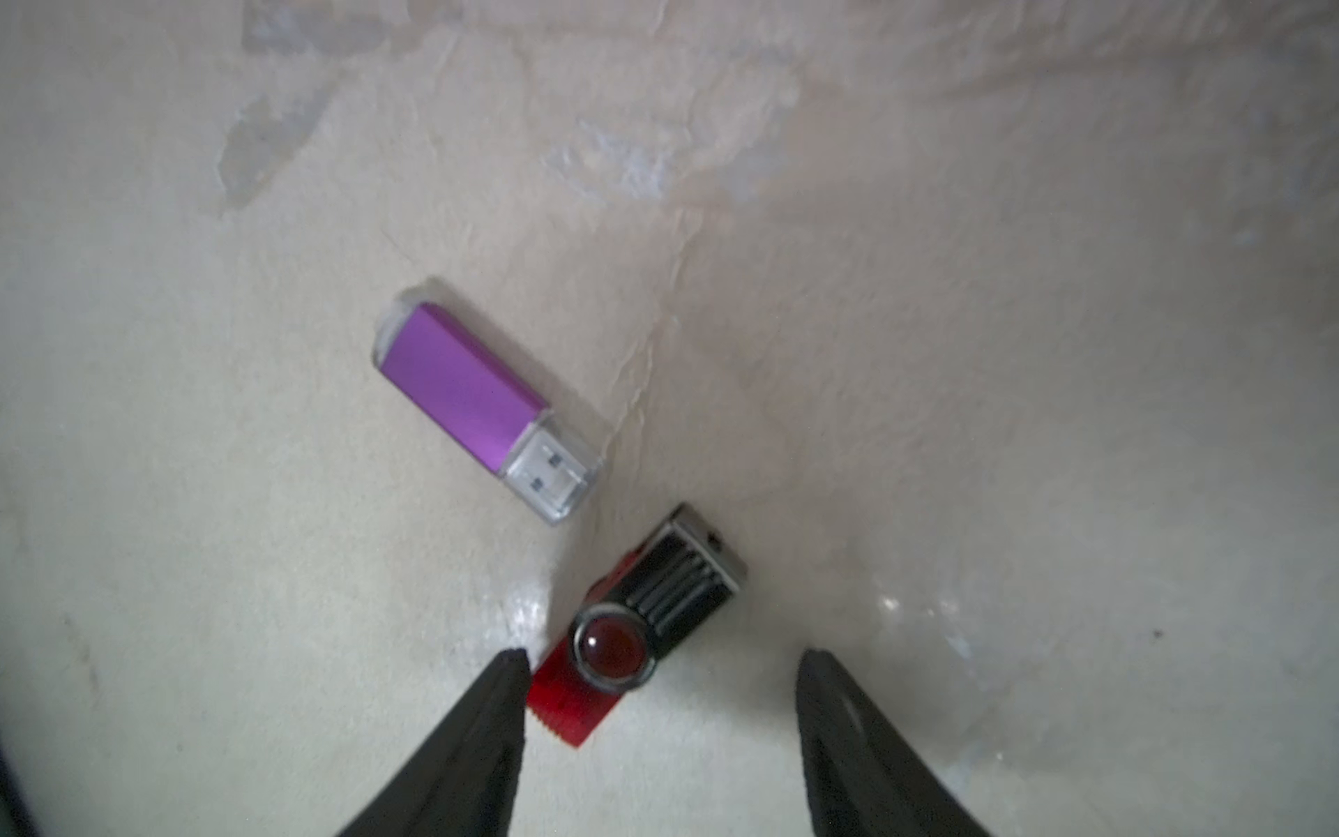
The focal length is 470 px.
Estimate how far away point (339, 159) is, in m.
0.098
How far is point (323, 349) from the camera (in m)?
0.106
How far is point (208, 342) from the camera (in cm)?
11.0
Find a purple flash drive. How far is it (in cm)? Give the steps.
Location: (429, 356)
Edges: (454, 438), (514, 372)
Span in the image = √((514 - 454)² + (438 - 372)²) = 89 px
Real span ≈ 1.8 cm
Depth = focal length · real span / span in the image = 470 · 1.8 / 89 = 9.5 cm
